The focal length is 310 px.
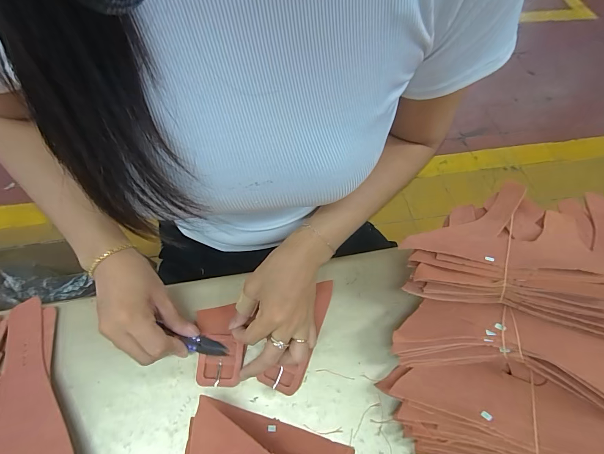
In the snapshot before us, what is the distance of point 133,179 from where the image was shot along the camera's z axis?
0.213m

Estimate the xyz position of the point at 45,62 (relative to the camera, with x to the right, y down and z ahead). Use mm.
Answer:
(-129, -83, 158)

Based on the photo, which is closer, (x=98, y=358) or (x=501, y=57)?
(x=501, y=57)

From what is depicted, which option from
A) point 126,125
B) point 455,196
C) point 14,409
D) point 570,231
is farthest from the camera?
point 455,196

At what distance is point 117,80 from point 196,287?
0.853 ft

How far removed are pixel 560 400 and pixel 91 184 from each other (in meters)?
0.400

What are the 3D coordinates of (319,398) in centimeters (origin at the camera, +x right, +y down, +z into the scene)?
(1.9, 18.3, 33.4)

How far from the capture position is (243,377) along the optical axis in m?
0.331

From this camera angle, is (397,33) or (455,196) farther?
(455,196)

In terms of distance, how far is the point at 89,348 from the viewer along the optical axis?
1.137ft

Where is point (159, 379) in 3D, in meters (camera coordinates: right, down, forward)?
(-0.152, 0.162, 0.333)

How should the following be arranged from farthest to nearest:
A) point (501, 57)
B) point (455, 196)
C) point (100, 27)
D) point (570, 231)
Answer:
1. point (455, 196)
2. point (570, 231)
3. point (501, 57)
4. point (100, 27)

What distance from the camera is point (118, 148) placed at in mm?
195

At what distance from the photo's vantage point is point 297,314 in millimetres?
313

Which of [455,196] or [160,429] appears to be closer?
[160,429]

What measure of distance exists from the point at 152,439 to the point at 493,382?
1.082 feet

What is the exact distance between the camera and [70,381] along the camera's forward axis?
32.5 cm

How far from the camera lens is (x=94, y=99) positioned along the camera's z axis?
17.6 cm

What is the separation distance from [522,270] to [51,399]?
468 millimetres

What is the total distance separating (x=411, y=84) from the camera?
0.807 feet

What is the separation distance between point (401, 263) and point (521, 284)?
0.480ft

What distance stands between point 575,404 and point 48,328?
1.665 feet

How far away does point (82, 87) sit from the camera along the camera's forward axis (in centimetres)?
17.0
